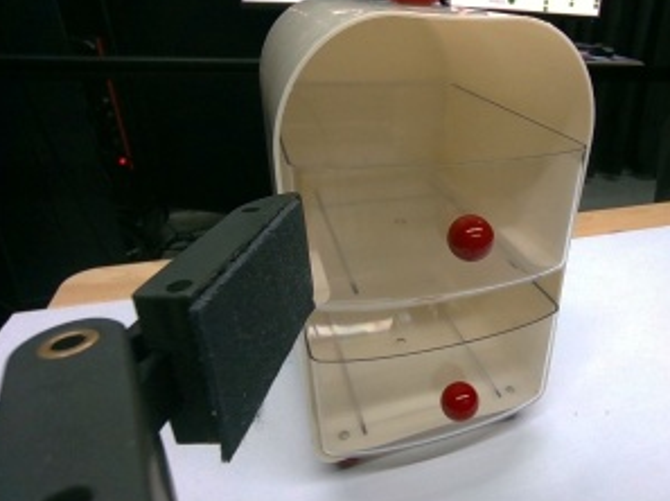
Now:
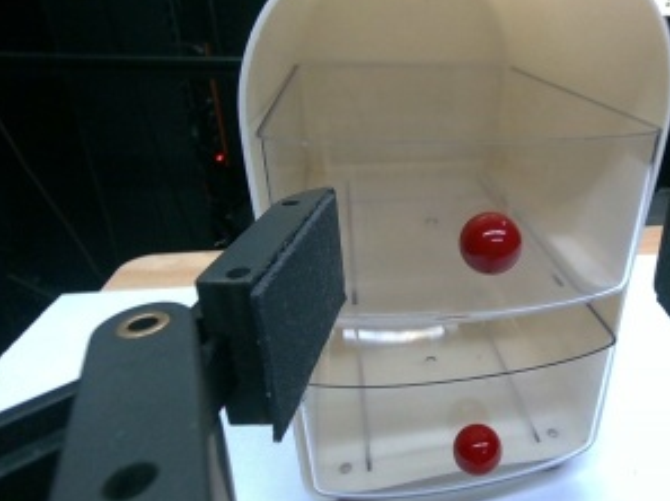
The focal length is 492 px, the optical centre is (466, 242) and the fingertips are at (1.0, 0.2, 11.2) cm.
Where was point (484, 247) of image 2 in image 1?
[468, 241]
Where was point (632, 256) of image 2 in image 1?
[568, 240]
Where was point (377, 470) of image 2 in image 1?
[371, 433]
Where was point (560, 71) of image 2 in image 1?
[500, 91]
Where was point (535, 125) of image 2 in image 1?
[479, 134]
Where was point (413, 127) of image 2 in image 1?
[371, 138]
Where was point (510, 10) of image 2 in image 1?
[452, 36]
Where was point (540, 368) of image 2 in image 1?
[493, 337]
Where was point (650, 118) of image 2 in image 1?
[578, 137]
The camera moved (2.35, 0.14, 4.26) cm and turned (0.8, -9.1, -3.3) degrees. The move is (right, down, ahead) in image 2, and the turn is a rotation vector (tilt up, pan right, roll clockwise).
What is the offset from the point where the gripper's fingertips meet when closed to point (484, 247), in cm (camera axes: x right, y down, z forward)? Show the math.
In image 1: (468, 241)
Lens distortion: small
Corrected for the turn = (468, 241) rotated by (-0.8, 9.1, 3.3) degrees = (547, 250)
Disparity in x = 547 − 484 = 63 px
Pixels from centre = 547 − 466 = 81 px
Depth = (focal length × move right − pixels from centre × move ahead) / disparity = (492 × 2.35 − 81 × 4.26) / 63 = (1156.2 − 345.06) / 63 = 811.14 / 63 = 12.9 cm
Right of the camera = (x − centre x) × depth / focal length = (484 − 466) × 12.9 / 492 = 0.5 cm
Down from the camera = (y − centre y) × depth / focal length = (247 − 242) × 12.9 / 492 = 0.1 cm
Offset = (right, down, depth) − fingertips = (0.5, 0.1, 12.9) − (1.0, 0.2, 11.2) = (-0.5, -0.1, 1.7) cm
Between the fingers? no
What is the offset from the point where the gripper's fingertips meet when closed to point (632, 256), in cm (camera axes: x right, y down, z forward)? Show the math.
In image 1: (568, 240)
Lens distortion: small
Corrected for the turn = (568, 240) rotated by (-0.8, 9.1, 3.3) degrees = (653, 255)
Disparity in x = 653 − 632 = 21 px
Pixels from centre = 653 − 466 = 187 px
Depth = (focal length × move right − pixels from centre × move ahead) / disparity = (492 × 2.35 − 187 × 4.26) / 21 = (1156.2 − 796.62) / 21 = 359.58 / 21 = 17.1 cm
Right of the camera = (x − centre x) × depth / focal length = (632 − 466) × 17.1 / 492 = 5.8 cm
Down from the camera = (y − centre y) × depth / focal length = (256 − 242) × 17.1 / 492 = 0.5 cm
Offset = (right, down, depth) − fingertips = (5.8, 0.5, 17.1) − (1.0, 0.2, 11.2) = (4.8, 0.3, 5.9) cm
Between the fingers? no
